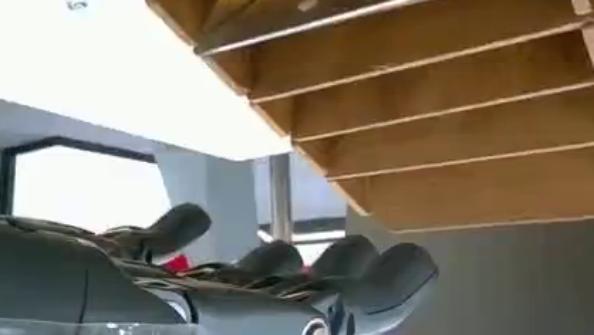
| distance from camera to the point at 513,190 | 22.2 cm |
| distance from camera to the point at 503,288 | 31.8 cm |
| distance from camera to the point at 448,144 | 20.7 cm |
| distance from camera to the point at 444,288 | 33.2 cm |
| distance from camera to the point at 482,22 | 16.0 cm |
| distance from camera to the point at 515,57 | 17.8 cm |
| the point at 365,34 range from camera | 17.8 cm |
